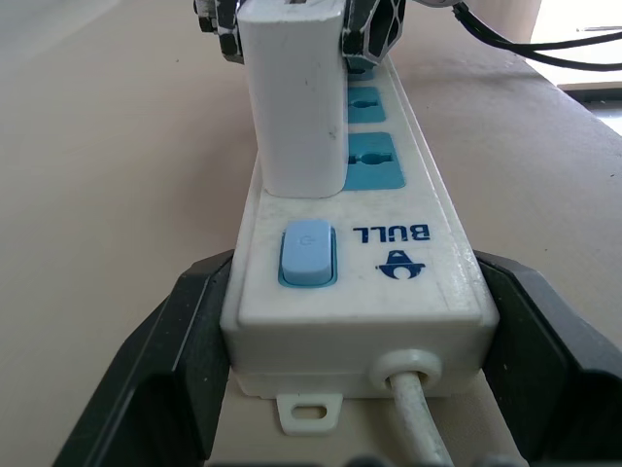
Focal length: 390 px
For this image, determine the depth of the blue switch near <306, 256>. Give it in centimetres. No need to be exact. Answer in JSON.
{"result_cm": 9}
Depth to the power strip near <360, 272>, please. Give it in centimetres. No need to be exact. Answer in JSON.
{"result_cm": 9}
